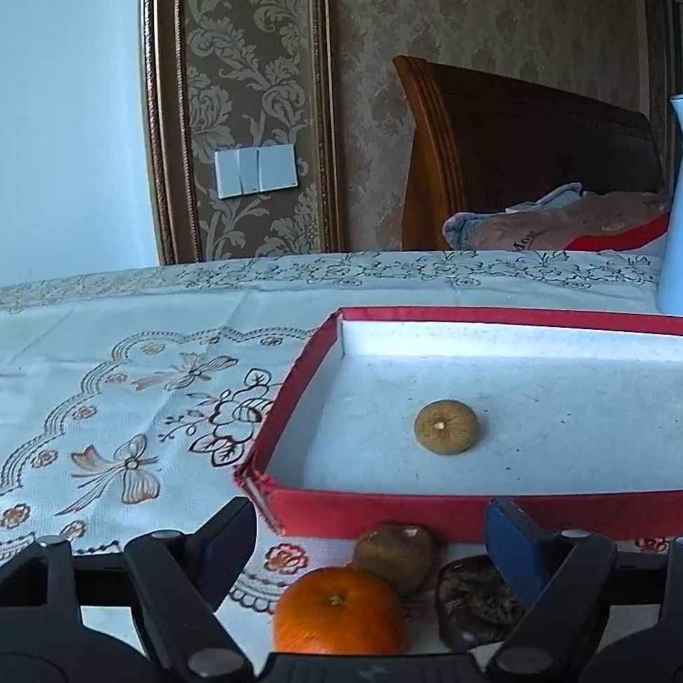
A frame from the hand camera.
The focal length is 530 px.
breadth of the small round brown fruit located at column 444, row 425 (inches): 1.3
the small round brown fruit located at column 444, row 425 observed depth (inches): 10.0
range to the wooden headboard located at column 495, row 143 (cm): 131.1
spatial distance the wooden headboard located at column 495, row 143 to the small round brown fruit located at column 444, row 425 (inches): 50.7
